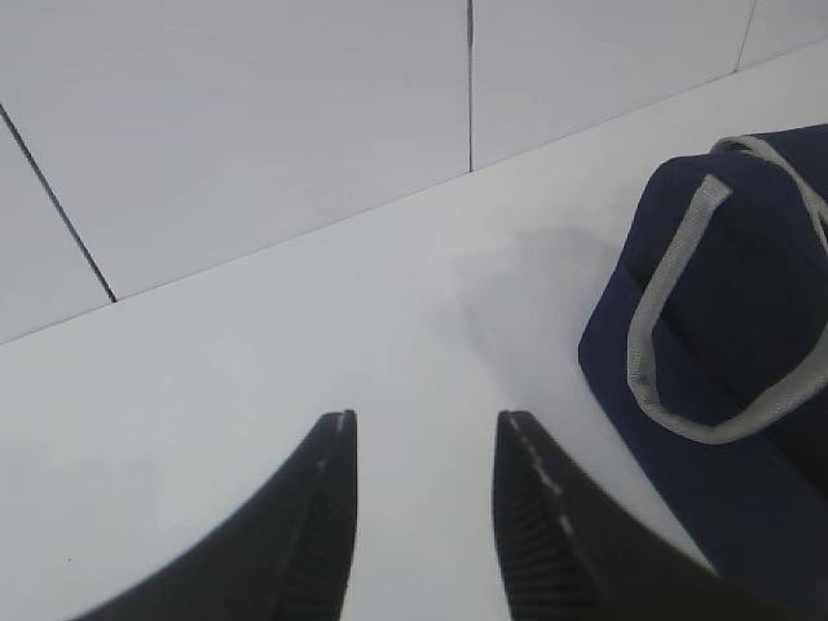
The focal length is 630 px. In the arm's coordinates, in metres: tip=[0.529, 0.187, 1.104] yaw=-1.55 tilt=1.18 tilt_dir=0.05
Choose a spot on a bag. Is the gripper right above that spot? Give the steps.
Bag: pixel (725, 351)
Where the gripper would land: below the image
Offset right in the image ≈ 0.157 m
Offset up in the image ≈ 0.168 m
Image right, in the arm's axes = (cos(yaw), sin(yaw)) = (cos(-1.55), sin(-1.55)) = (0.021, -1.000)
Image up, in the arm's axes = (-sin(yaw), cos(yaw)) = (1.000, 0.021)
Move = offset right · image right + offset up · image up = 0.157 · (0.021, -1.000) + 0.168 · (1.000, 0.021) = (0.171, -0.153) m
New position = tip + move = (0.529, 0.187) + (0.171, -0.153) = (0.700, 0.034) m
Distance to move = √(0.171² + (-0.153)²) = 0.229 m
Lined up (within 0.02 m)? 0.229 ≥ 0.02, so no
